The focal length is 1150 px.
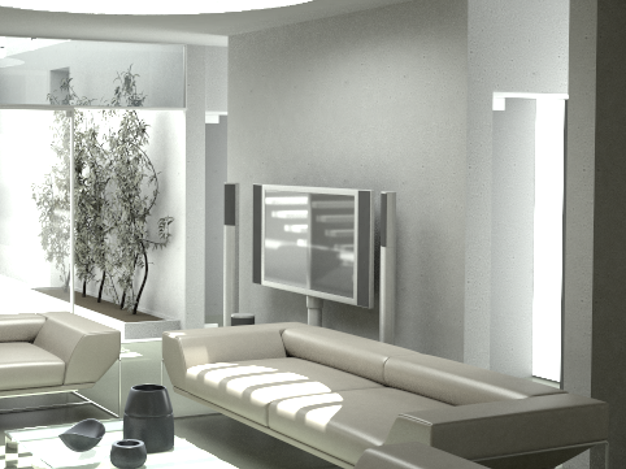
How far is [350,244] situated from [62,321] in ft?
6.55

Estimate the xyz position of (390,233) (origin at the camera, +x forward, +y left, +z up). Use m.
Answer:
(7.27, -0.48, 0.01)

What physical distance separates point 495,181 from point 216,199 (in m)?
4.01

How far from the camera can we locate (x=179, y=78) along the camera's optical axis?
10.4 meters

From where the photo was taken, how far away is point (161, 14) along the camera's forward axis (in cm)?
818

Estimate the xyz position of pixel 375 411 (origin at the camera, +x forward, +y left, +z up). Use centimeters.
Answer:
(582, -31, -88)

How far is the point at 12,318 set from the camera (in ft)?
25.3

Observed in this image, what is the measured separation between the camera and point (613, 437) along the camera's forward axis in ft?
21.1

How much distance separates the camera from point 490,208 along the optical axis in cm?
724

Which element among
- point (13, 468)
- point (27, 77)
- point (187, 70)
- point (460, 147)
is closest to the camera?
point (13, 468)

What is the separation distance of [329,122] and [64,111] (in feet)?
8.77

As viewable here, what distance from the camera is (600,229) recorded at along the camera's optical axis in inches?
247

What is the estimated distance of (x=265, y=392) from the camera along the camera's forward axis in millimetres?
6265

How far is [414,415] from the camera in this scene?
5.11 meters

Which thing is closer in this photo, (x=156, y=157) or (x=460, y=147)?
(x=460, y=147)

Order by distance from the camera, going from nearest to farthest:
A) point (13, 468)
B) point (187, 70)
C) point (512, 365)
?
point (13, 468) → point (512, 365) → point (187, 70)

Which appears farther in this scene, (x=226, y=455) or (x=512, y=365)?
(x=512, y=365)

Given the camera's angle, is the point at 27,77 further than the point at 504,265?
Yes

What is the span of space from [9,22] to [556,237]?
4.31 metres

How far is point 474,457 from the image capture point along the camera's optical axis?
5092 millimetres

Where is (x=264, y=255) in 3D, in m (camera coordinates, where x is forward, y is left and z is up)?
(8.83, 0.38, -0.16)

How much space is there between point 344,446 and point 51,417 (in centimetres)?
261

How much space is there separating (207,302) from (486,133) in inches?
175
